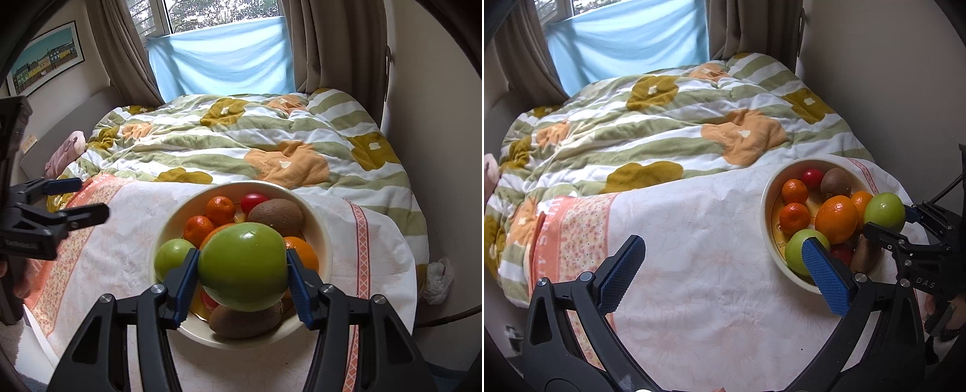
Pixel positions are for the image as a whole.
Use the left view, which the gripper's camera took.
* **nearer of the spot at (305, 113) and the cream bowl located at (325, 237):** the cream bowl located at (325, 237)
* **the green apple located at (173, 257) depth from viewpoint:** 0.166 m
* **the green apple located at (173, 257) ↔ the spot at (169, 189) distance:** 0.185 m
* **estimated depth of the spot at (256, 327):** 0.124 m
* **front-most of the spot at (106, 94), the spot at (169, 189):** the spot at (169, 189)
